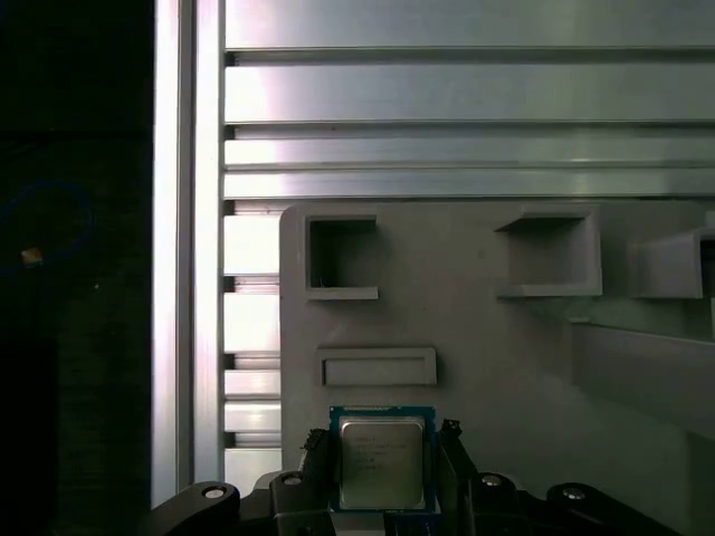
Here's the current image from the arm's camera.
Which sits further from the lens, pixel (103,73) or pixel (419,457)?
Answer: pixel (103,73)
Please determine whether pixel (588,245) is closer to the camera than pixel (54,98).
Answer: yes
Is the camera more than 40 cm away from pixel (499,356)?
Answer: no
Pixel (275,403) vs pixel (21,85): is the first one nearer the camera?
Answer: yes
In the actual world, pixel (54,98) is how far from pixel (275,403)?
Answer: ~124.4 cm
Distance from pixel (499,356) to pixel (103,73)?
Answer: ~125.9 cm
